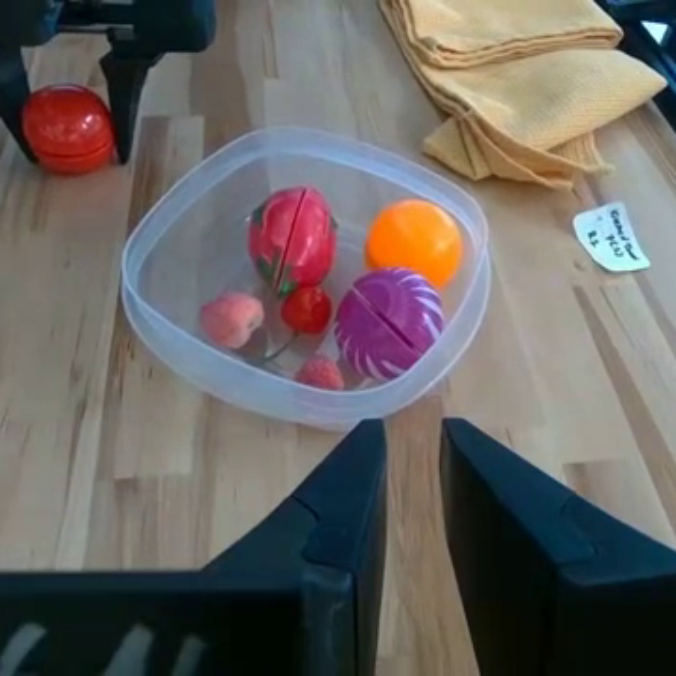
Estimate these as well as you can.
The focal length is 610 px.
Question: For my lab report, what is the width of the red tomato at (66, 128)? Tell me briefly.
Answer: About 0.053 m.

